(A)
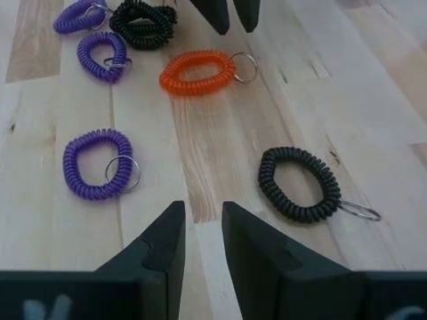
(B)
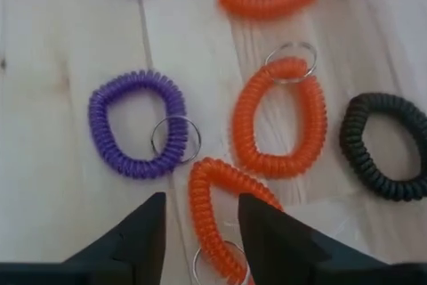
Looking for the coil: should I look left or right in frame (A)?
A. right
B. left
B. left
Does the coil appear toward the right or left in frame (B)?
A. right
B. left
A. right
